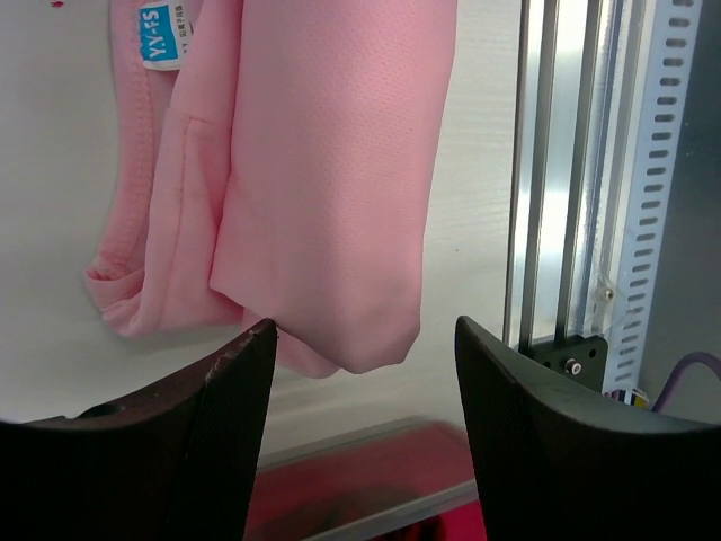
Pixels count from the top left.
> Of the two, point (415, 309) and the shirt at (327, 169), which one is farther back?
I think point (415, 309).
> What's the camera's distance to point (517, 339), in cm?
Around 28.7 cm.
> how far past point (372, 222) is point (141, 363), depth-wise
Use cm.
Point (141, 363) sits 6.6 cm further back.
